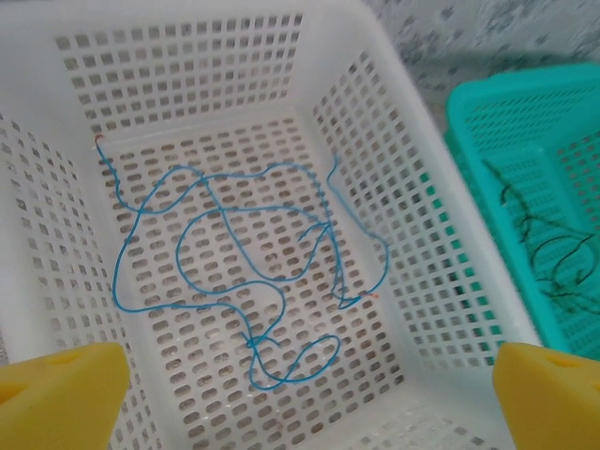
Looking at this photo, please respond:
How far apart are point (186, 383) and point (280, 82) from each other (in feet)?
0.821

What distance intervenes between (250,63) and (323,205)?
0.131 m

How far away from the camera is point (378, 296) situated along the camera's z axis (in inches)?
12.47

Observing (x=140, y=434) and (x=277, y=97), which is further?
(x=277, y=97)

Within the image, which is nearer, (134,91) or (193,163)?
(134,91)

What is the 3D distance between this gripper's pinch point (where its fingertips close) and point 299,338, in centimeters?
20.5

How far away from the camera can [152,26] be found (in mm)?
229

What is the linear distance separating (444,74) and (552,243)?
0.224 m

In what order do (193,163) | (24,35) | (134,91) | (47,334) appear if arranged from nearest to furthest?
1. (47,334)
2. (24,35)
3. (134,91)
4. (193,163)

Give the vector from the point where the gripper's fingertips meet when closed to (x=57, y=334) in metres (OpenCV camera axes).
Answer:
(-0.116, 0.015, 0.076)

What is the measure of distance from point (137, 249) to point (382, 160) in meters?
0.200

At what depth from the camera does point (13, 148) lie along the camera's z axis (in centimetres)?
18.9

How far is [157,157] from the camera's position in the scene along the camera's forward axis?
0.294 metres

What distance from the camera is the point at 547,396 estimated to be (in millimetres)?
75

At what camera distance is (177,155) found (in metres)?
0.300

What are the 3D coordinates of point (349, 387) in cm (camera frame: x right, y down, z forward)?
(3.5, 12.7, 28.8)

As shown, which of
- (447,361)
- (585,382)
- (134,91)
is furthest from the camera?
(447,361)

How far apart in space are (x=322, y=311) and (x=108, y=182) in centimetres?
19.4

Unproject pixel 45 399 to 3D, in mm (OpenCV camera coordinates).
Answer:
(-48, 32, 67)

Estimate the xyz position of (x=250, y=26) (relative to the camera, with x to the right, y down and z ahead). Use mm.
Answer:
(-38, -141, 259)

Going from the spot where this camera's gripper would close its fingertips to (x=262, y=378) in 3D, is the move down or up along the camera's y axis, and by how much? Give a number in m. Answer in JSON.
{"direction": "down", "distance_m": 0.078}

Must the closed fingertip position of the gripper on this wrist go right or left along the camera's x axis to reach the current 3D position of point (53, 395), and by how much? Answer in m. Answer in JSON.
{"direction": "left", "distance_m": 0.049}

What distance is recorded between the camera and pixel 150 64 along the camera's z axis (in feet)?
0.819

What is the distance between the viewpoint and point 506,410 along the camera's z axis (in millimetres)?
90

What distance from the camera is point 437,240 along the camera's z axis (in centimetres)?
27.2

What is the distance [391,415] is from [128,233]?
0.243 m
